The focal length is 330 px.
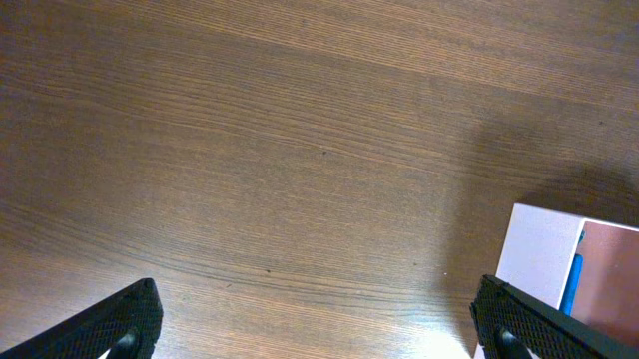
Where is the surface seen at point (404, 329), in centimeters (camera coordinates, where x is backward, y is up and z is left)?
(-36.7, -17.0, -9.6)

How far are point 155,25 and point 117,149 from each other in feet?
0.46

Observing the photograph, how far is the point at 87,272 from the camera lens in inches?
14.17

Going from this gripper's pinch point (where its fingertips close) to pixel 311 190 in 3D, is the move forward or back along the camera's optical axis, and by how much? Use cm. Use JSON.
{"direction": "forward", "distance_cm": 26.2}

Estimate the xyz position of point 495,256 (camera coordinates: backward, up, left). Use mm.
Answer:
(-363, -86, -197)

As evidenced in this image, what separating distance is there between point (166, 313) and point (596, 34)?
572 mm

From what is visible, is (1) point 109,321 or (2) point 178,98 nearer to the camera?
(1) point 109,321

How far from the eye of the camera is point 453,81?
0.35 meters

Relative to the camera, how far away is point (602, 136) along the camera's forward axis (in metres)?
0.36

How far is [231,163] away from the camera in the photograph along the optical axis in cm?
35.4

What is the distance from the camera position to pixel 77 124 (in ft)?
1.15

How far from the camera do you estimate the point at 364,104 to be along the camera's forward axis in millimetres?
352

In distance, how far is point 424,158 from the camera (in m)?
0.36

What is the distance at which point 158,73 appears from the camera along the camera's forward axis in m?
0.35

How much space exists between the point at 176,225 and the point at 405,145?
268mm

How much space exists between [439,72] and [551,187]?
18.0cm

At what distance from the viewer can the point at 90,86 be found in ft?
1.14

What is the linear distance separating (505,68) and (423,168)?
5.54 inches

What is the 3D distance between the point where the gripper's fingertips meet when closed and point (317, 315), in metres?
0.29

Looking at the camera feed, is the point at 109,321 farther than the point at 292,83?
No

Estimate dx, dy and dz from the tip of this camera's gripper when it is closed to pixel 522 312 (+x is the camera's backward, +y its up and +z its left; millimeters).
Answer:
(22, 4, -47)

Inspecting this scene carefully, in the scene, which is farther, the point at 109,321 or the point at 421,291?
the point at 421,291

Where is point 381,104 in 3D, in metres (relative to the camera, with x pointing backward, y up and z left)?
(-0.352, 0.083, -0.066)

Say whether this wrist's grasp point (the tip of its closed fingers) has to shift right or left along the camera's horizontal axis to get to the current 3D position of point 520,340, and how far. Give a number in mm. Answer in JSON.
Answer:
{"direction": "right", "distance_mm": 47}

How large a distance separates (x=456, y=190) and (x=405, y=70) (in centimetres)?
14.4
